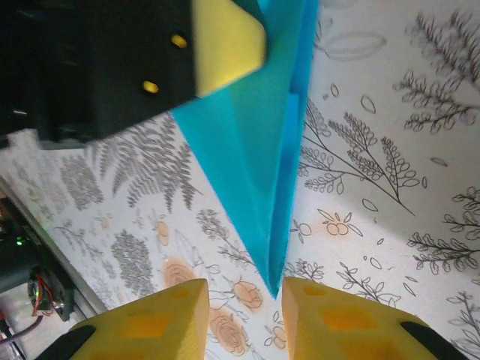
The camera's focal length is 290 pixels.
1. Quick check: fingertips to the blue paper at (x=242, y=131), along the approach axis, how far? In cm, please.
6.2 centimetres
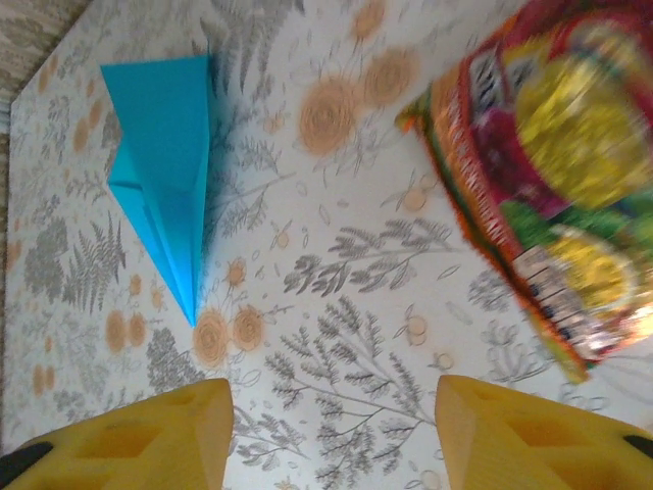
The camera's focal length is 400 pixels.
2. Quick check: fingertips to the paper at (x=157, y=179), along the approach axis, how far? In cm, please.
20.6 centimetres
